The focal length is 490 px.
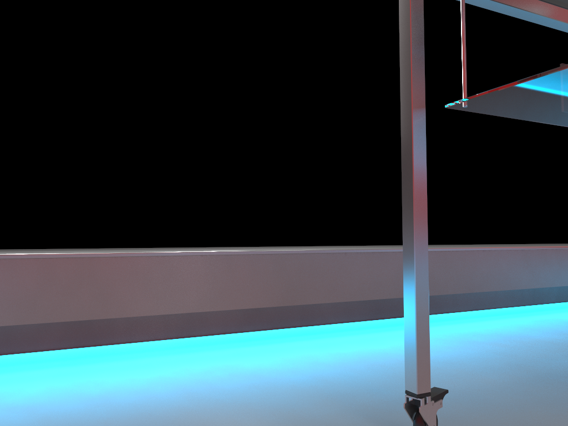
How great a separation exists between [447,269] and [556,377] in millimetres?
640

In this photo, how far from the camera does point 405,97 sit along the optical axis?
0.69 metres

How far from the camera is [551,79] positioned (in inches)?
23.5

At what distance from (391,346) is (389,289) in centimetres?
25

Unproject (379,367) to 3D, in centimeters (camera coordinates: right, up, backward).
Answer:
(21, -34, -108)

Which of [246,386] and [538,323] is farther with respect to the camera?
[538,323]

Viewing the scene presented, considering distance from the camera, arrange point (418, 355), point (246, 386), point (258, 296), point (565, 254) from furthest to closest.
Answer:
point (565, 254) → point (258, 296) → point (246, 386) → point (418, 355)

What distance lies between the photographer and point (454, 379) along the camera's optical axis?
99cm

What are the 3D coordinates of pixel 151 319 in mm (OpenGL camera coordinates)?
(-372, -301, -1385)

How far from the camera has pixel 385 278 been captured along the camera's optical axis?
1.51 m

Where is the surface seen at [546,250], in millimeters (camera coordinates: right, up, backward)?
(987, -143, -1853)

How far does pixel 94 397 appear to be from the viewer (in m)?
0.88

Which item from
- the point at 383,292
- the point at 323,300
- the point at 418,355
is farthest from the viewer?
the point at 383,292

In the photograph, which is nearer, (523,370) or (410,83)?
(410,83)

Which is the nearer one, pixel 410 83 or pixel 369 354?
pixel 410 83

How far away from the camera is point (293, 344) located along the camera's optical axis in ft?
4.36

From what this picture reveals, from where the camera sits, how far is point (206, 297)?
1.25m

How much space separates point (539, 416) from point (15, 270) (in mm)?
1047

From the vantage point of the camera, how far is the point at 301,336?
143 centimetres

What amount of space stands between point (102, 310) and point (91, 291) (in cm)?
5

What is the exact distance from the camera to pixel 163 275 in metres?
1.21

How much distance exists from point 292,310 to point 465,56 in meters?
1.05

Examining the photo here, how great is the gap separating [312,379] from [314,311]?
628 millimetres
